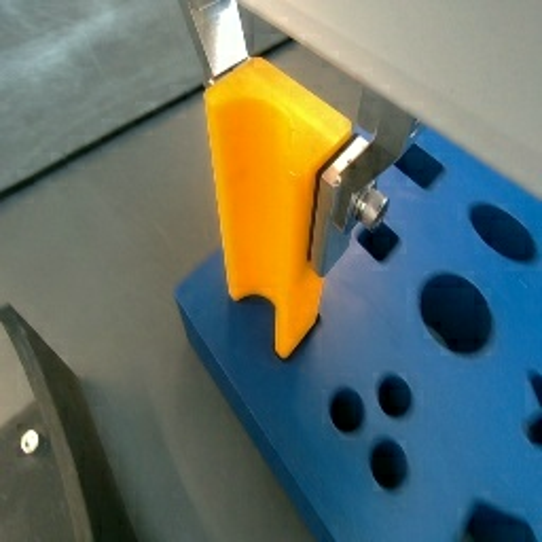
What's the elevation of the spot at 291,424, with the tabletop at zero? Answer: Its height is 5.0 centimetres.
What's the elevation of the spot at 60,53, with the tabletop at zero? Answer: Its height is 5.2 centimetres.
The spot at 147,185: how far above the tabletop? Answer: It's 0.0 centimetres up.
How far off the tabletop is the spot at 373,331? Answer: It's 5.0 centimetres up.
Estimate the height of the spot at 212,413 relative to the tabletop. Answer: Its height is 0.0 centimetres.
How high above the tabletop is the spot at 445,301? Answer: It's 2.9 centimetres up.
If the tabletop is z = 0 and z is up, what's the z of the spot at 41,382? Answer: Its height is 6.0 centimetres.
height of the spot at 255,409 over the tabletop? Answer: It's 5.0 centimetres up.
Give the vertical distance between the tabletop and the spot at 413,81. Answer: Its height is 18.1 centimetres.
